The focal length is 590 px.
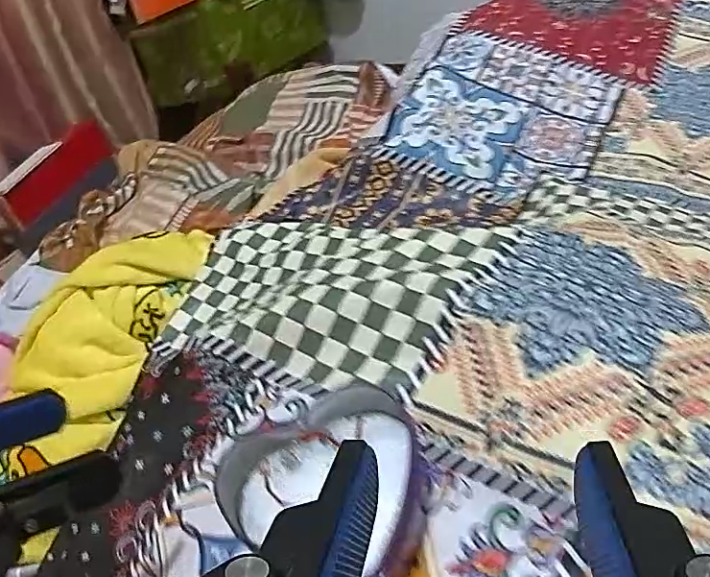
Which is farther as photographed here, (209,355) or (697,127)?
(697,127)

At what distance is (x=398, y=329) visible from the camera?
0.332 metres

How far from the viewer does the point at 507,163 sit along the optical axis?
55.9 centimetres

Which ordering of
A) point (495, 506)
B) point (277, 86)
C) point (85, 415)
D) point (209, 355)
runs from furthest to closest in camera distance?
1. point (277, 86)
2. point (85, 415)
3. point (209, 355)
4. point (495, 506)

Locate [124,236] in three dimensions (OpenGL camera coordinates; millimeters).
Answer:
(-356, 80, -861)

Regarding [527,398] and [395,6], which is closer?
[527,398]

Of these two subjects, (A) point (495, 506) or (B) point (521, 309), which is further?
(B) point (521, 309)

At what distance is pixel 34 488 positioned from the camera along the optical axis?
0.153m

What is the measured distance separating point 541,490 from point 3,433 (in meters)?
0.226

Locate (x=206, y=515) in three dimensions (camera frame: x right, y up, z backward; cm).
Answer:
(-8.2, -11.7, -29.2)

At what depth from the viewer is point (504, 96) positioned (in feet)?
1.938

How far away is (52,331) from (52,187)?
2.434 feet

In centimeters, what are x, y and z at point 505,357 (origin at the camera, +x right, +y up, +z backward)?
(7.6, -3.5, -29.4)

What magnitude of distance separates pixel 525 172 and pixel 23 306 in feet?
2.394

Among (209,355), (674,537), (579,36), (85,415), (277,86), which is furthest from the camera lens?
(277,86)

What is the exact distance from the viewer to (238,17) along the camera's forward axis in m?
1.486

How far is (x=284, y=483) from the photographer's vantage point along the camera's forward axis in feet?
0.895

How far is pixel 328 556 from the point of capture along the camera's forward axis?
0.273ft

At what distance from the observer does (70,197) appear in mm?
1143

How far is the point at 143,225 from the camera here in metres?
0.865

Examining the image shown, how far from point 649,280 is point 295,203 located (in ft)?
1.273

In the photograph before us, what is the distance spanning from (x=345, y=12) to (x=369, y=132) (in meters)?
1.311

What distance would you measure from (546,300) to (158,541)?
24.9cm
